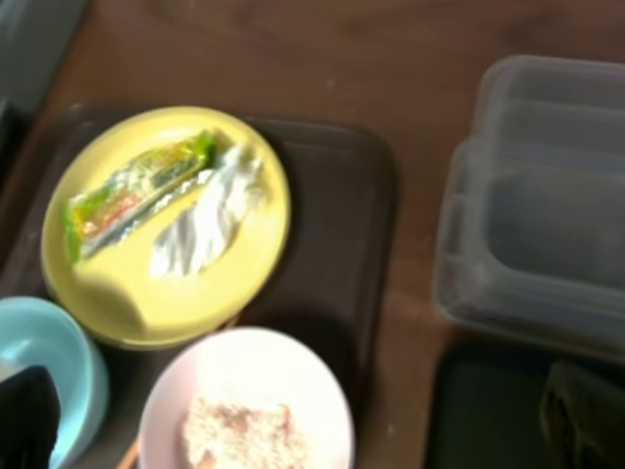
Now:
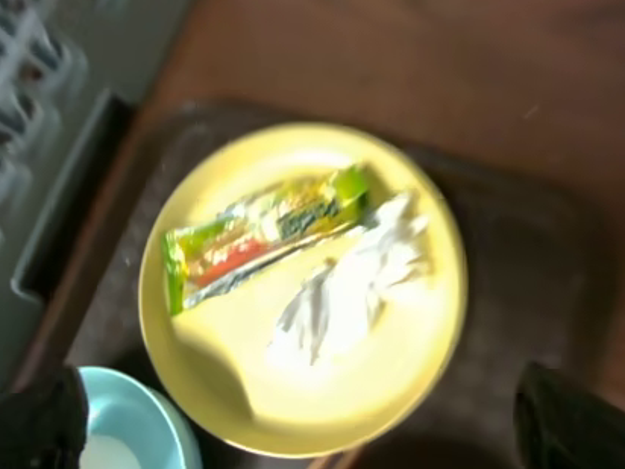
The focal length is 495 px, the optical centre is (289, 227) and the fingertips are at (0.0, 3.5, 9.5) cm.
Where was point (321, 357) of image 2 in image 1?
[192, 269]
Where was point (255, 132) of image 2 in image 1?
[129, 118]
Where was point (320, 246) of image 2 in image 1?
[185, 192]
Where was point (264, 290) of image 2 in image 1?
[146, 232]
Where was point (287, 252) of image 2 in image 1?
[159, 198]
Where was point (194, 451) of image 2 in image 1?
[99, 359]
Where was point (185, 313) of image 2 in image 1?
[84, 262]
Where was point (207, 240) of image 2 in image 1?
[97, 203]
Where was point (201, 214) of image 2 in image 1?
[90, 183]
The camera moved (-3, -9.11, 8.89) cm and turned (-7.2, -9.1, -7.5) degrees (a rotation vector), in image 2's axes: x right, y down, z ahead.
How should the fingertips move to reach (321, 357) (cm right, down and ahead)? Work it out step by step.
Match in image 1: (192, 269)
Lens distortion: small
Without the rotation = (192, 269) rotated by (7.2, 9.1, 7.5) degrees = (271, 199)
Shift in y = 199 - 357 = -158 px
Pixels from centre = 199 - 227 = -28 px
Depth = (focal length * move down - pixels from centre * move ahead) / shift = (495 * (-9.11) - (-28) * 8.89) / (-158) = (-4509.45 - (-248.92)) / (-158) = -4260.53 / (-158) = 27.0 cm
Right of the camera = (x - centre x) * depth / focal length = (321 - 289) * 27.0 / 495 = 1.7 cm
Down from the camera = (y - centre y) * depth / focal length = (357 - 227) * 27.0 / 495 = 7.1 cm
Offset = (right, down, depth) - fingertips = (1.7, 7.1, 27.0) - (0.0, 3.5, 9.5) = (1.7, 3.6, 17.5) cm
Would the fingertips close on that exact spot? no
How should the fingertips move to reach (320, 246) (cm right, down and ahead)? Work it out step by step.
Match in image 1: (185, 192)
Lens distortion: small
Without the rotation = (185, 192) rotated by (7.2, 9.1, 7.5) degrees = (273, 122)
Shift in y = 122 - 246 = -124 px
Pixels from centre = 122 - 227 = -105 px
Depth = (focal length * move down - pixels from centre * move ahead) / shift = (495 * (-9.11) - (-105) * 8.89) / (-124) = (-4509.45 - (-933.45)) / (-124) = -3576 / (-124) = 28.8 cm
Right of the camera = (x - centre x) * depth / focal length = (320 - 289) * 28.8 / 495 = 1.8 cm
Down from the camera = (y - centre y) * depth / focal length = (246 - 227) * 28.8 / 495 = 1.1 cm
Offset = (right, down, depth) - fingertips = (1.8, 1.1, 28.8) - (0.0, 3.5, 9.5) = (1.8, -2.4, 19.3) cm
Would the fingertips close on that exact spot? no
